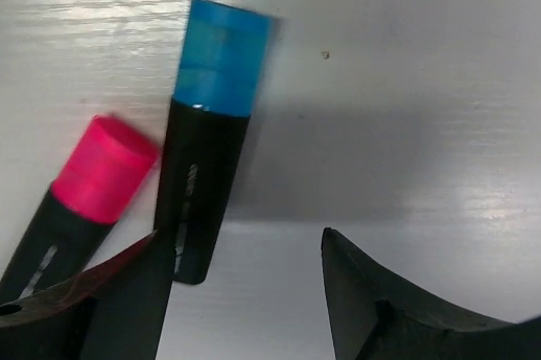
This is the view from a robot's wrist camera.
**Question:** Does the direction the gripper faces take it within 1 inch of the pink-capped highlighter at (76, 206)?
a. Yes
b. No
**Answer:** b

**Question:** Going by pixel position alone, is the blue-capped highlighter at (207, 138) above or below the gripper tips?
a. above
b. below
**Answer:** a

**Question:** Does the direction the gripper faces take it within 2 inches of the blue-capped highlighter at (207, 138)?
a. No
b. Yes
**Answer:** b

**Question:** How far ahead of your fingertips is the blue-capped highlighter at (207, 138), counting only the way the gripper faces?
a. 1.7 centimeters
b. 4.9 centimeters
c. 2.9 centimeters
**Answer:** a

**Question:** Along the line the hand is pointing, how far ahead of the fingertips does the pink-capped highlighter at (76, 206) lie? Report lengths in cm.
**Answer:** 0.6 centimeters.

